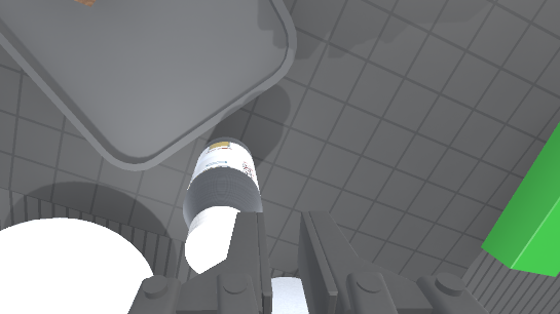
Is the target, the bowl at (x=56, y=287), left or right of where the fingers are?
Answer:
Left
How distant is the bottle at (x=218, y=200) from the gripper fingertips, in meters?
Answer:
~0.053 meters
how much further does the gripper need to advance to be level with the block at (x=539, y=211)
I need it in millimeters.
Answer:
~126 millimeters
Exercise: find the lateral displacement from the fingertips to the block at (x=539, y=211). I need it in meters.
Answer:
Right 0.224 meters
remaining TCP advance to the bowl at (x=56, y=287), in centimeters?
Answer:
~12.4 centimeters
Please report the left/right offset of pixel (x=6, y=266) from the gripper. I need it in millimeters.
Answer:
Left 206 millimeters
